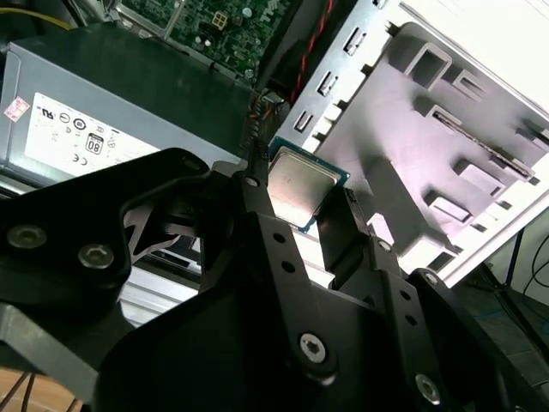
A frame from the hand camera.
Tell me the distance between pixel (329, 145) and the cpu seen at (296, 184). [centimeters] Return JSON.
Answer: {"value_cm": 22.6}
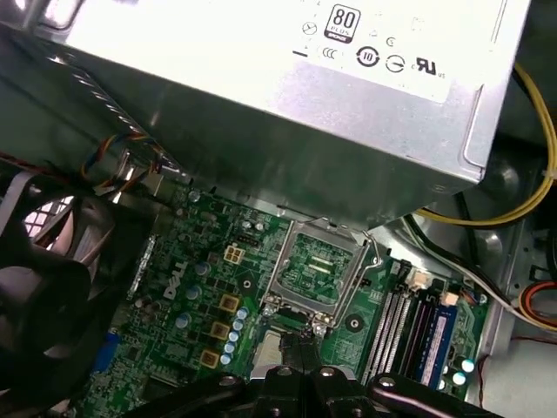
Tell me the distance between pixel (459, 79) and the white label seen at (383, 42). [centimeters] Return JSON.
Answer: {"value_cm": 2.5}
